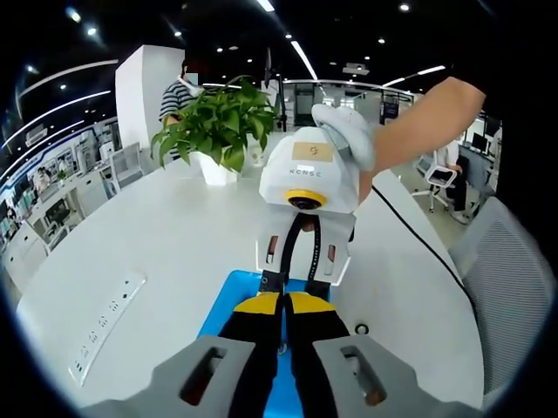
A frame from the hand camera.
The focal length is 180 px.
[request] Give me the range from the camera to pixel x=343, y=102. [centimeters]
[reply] Somewhere near 494.7 cm.
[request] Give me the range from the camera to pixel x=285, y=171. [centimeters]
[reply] Somewhere near 10.9 cm.
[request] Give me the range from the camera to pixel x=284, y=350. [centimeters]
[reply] Somewhere near 16.3 cm.
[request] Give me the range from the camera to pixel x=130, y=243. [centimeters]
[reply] Somewhere near 32.6 cm.
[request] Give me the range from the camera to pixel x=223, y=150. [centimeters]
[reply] Somewhere near 46.8 cm.
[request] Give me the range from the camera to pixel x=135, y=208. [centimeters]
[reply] Somewhere near 47.4 cm.
